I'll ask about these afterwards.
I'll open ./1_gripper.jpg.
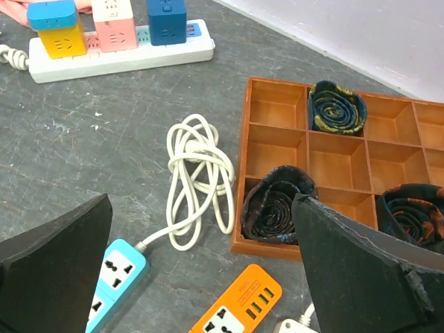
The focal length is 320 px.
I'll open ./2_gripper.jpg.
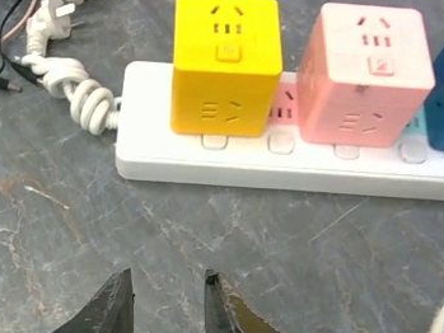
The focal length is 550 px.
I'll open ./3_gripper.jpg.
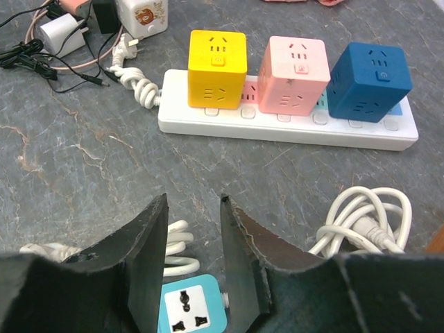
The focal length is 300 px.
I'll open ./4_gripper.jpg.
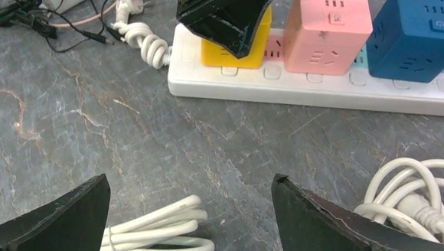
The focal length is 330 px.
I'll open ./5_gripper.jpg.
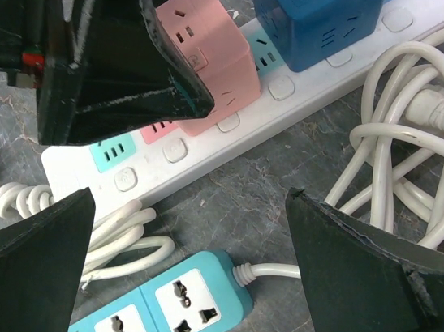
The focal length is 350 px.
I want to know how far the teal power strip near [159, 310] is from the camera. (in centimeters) 22 cm from the camera.
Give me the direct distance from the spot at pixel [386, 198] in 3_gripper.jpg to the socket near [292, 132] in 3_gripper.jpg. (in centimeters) About 13 cm.
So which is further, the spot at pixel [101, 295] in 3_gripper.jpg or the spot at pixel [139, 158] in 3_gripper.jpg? The spot at pixel [139, 158] in 3_gripper.jpg is the farther one.
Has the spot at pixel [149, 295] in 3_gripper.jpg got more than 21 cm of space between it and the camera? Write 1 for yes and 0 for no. 0
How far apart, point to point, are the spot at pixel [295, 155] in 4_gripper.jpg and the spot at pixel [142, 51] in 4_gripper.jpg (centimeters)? About 19 cm, straight-line.
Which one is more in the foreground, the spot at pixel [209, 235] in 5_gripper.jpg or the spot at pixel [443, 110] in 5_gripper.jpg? the spot at pixel [443, 110] in 5_gripper.jpg
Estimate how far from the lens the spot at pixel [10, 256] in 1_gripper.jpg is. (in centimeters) About 8 cm.
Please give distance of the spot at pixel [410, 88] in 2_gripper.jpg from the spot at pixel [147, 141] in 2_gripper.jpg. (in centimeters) 15 cm
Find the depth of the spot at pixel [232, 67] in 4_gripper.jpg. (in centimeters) Its depth is about 33 cm.
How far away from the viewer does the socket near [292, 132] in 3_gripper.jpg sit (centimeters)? Roughly 35 cm.
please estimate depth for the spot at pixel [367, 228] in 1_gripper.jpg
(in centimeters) Around 10 cm.
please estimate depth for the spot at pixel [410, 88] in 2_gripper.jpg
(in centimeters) About 31 cm from the camera.
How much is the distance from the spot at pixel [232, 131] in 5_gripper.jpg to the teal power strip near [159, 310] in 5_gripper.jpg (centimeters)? ~12 cm
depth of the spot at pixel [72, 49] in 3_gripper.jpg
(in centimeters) The spot at pixel [72, 49] in 3_gripper.jpg sits about 39 cm away.
